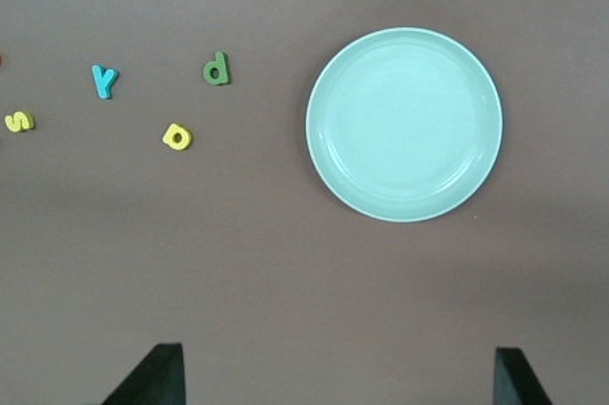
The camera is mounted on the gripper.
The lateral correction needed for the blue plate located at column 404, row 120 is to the right.
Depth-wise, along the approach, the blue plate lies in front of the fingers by forty centimetres.
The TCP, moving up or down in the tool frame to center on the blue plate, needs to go six centimetres up.
